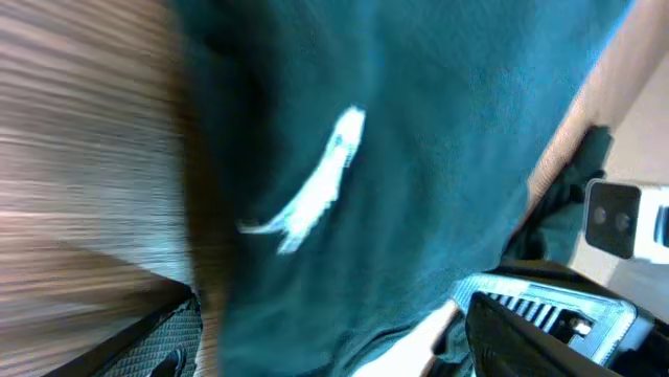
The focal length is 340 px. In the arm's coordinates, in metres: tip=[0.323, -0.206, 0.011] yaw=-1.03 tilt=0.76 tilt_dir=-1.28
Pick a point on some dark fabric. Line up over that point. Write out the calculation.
Dark fabric: at (545, 239)
Where the gripper would land: (273, 253)
Offset right in the picture ≈ 0.347 m
Offset up in the picture ≈ -0.199 m (measured parallel to the ground, though from here the point appears above the landing spot)
Picture right, in the arm's axes = (cos(yaw), sin(yaw)) = (cos(-1.03), sin(-1.03)) = (0.515, -0.857)
Picture up, in the arm's axes = (-sin(yaw), cos(yaw)) = (0.857, 0.515)
Move = offset right * picture right + offset up * picture up = 0.347 * (0.515, -0.857) + (-0.199) * (0.857, 0.515) = (0.008, -0.400) m
Goal = tip + move = (0.323, -0.206) + (0.008, -0.400) = (0.331, -0.606) m
Length of the move = sqrt(0.008^2 + (-0.400)^2) = 0.400 m
Lined up before the move (within 0.02 m)? 0.400 >= 0.02, so no
